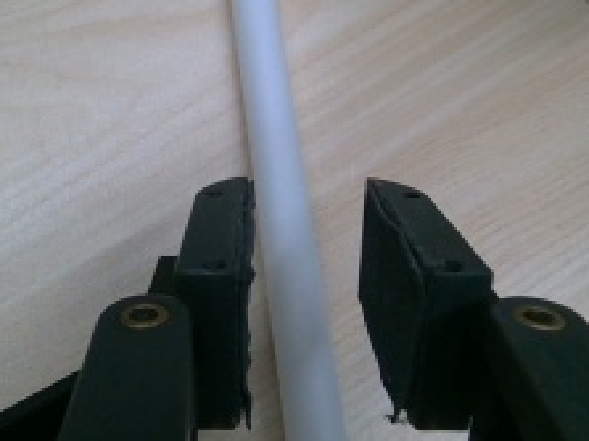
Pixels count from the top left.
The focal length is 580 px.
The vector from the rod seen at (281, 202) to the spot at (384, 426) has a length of 5 centimeters.
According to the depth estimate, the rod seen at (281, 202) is 12 centimeters from the camera.
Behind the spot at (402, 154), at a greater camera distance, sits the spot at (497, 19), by 2 centimeters.
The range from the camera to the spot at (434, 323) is 8 centimeters.
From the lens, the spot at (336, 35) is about 16 centimeters away.
